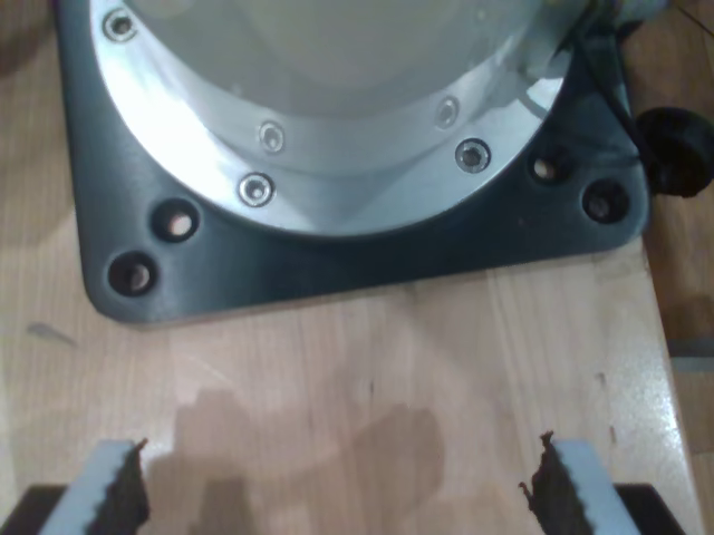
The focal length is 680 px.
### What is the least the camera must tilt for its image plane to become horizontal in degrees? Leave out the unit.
3

